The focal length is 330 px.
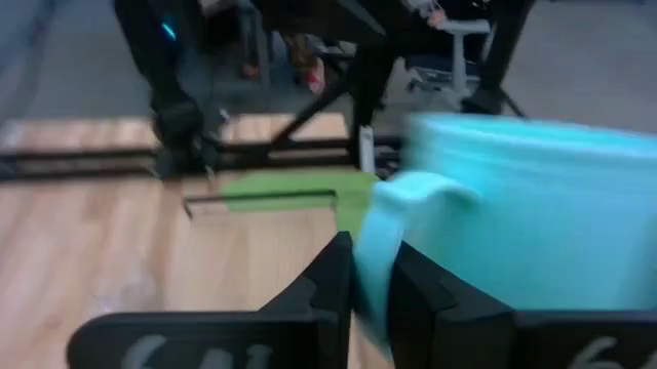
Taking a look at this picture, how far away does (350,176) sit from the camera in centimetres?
68.6

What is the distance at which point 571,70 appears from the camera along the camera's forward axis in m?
2.882

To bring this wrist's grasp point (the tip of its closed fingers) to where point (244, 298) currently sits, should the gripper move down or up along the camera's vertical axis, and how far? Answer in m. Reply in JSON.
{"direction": "down", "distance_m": 0.110}

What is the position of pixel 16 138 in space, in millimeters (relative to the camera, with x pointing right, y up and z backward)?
(-699, 108, -730)

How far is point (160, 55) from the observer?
526 mm

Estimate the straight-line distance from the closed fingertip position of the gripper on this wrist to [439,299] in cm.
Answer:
4.9

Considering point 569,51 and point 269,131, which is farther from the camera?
point 569,51

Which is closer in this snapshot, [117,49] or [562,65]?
[117,49]

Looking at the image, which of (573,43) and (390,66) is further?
(573,43)

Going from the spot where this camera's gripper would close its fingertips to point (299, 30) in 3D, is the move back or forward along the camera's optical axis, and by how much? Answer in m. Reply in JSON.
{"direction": "forward", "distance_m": 0.111}

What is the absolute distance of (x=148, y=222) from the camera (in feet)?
2.016

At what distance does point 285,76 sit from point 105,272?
211.0 cm

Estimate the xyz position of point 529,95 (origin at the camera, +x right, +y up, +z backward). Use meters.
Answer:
(1.540, 0.717, -2.574)

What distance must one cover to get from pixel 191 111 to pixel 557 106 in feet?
9.145

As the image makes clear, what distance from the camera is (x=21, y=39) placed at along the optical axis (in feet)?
8.255

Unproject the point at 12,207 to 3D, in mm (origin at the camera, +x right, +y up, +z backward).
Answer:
(-594, -37, -612)

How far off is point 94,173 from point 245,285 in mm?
493

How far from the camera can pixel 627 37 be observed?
3.422m

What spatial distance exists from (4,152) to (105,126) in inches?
7.31

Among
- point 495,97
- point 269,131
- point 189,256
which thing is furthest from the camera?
point 269,131

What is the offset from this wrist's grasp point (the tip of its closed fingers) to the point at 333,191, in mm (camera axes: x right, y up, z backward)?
(-8, 14, -369)

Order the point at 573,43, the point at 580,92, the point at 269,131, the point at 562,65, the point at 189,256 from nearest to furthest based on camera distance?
the point at 189,256, the point at 269,131, the point at 580,92, the point at 562,65, the point at 573,43

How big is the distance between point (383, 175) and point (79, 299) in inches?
23.66

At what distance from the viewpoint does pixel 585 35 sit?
3.402 metres

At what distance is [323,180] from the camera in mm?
709

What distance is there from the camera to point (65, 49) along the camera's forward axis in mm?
2470

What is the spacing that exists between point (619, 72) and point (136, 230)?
12.669ft
